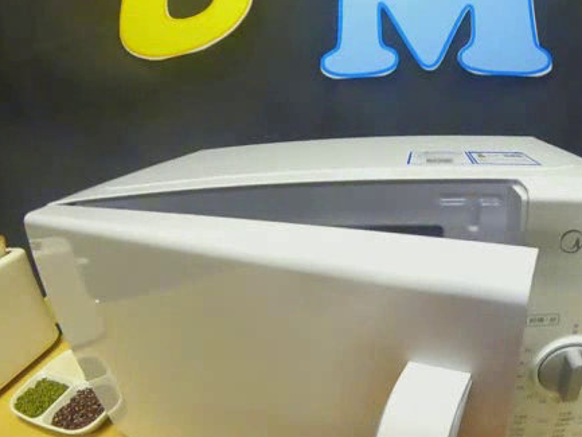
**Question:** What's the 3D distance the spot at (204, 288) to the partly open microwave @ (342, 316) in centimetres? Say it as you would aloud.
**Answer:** Six centimetres

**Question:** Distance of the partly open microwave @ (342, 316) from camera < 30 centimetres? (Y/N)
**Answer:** Y

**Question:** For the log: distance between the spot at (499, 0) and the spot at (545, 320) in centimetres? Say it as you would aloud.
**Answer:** Fifty-eight centimetres

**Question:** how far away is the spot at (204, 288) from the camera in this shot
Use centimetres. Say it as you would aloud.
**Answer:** Sixteen centimetres

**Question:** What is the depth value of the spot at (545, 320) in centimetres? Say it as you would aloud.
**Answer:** Nineteen centimetres

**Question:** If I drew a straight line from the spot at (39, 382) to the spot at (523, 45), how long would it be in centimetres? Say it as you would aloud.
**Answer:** Eighty-four centimetres

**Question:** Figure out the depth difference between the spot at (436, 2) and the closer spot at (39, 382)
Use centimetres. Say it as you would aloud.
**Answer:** Ten centimetres

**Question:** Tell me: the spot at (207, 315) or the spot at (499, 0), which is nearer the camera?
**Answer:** The spot at (207, 315)

